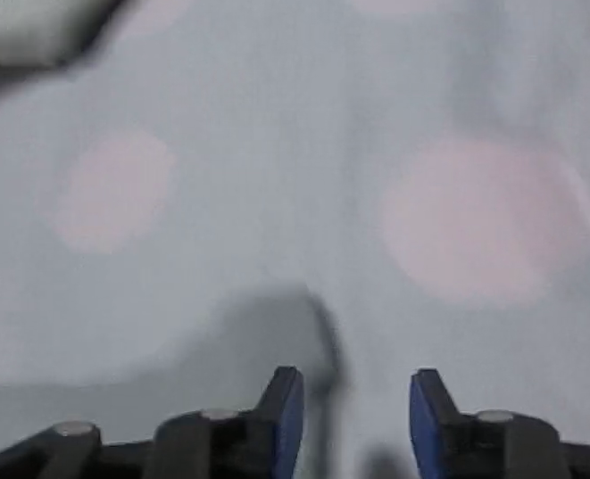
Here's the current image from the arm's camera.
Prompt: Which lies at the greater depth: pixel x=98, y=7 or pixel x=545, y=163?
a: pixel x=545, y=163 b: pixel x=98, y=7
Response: b

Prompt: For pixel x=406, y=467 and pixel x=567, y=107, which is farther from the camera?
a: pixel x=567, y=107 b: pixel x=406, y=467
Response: a

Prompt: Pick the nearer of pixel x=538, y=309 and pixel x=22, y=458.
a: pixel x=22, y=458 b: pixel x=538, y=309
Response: a

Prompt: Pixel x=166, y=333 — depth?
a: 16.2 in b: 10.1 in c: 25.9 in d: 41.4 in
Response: b

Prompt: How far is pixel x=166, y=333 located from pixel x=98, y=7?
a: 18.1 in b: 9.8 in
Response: b

